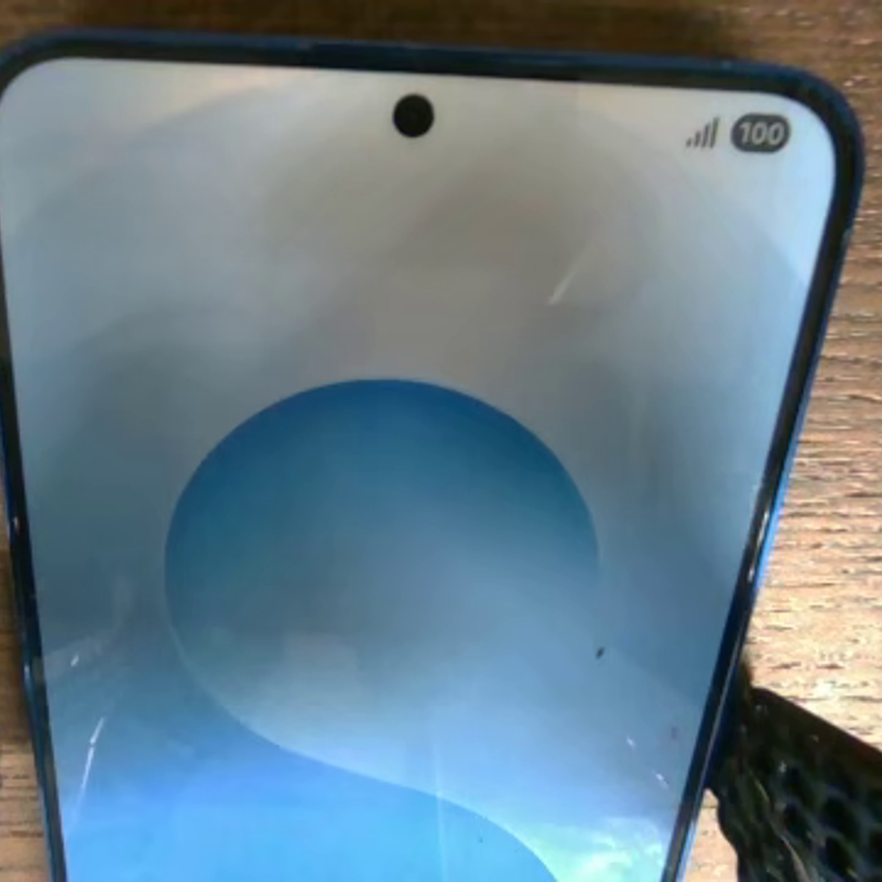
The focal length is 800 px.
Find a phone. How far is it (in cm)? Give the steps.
Position in the image: (410, 285)
Endpoints: (3, 456), (790, 456)
Size in pixels = 790 - 3 = 787 px
Physical size ≈ 7.6 cm
Distance from the camera = focal length · physical size / size in pixels = 800 · 7.6 / 787 = 7.7 cm
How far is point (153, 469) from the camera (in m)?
0.078
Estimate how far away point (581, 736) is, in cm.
8.8
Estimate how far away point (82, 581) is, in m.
0.082
